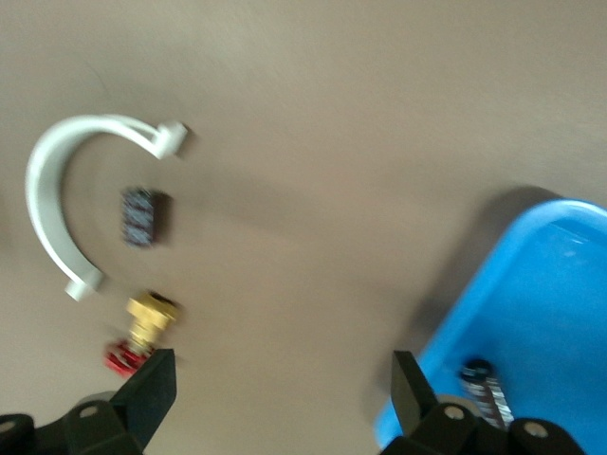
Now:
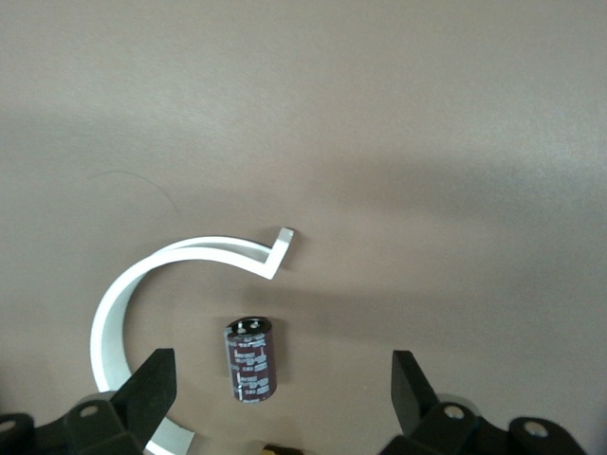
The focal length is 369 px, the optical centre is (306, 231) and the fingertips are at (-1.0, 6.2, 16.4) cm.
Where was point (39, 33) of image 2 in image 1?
out of view
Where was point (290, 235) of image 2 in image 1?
[180, 129]
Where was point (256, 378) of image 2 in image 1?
[140, 231]
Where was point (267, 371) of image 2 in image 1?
[149, 227]
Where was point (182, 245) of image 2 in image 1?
[103, 119]
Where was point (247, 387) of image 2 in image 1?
[132, 236]
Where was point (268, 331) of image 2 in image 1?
[154, 198]
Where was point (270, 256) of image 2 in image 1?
[158, 139]
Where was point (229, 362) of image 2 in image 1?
[123, 215]
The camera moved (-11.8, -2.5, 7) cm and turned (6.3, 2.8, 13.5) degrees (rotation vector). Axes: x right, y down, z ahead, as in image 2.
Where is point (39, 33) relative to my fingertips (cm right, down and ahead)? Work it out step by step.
Same point in image 1: out of view, so can't triangulate
Depth by eye ≈ 21.7 cm
Right of the camera ≈ -15.9 cm
Down from the camera ≈ -11.8 cm
Offset = (right, down, depth) - fingertips = (-15.9, -11.8, 21.7) - (-1.0, 6.2, 16.4) = (-14.9, -18.0, 5.3) cm
Between the fingers? no
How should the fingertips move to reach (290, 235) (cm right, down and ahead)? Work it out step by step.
Same point in image 1: (180, 129)
Lens distortion: small
Corrected for the turn = (180, 129) rotated by (-6.3, -2.8, -13.5) degrees = (147, 204)
Parallax in x = 147 - 290 = -143 px
Pixels from centre = 147 - 306 = -159 px
Depth = (focal length · move right - pixels from centre · move ahead) / parallax = (369 · (-11.8) - (-159) · 7) / (-143) = (-4354.2 - (-1113)) / (-143) = -3241.2 / (-143) = 22.7 cm
Right of the camera = (x - centre x) · depth / focal length = (290 - 306) · 22.7 / 369 = -1.0 cm
Down from the camera = (y - centre y) · depth / focal length = (235 - 231) · 22.7 / 369 = 0.2 cm
Offset = (right, down, depth) - fingertips = (-1.0, 0.2, 22.7) - (-1.0, 6.2, 16.4) = (0.0, -6.0, 6.3) cm
Between the fingers? no
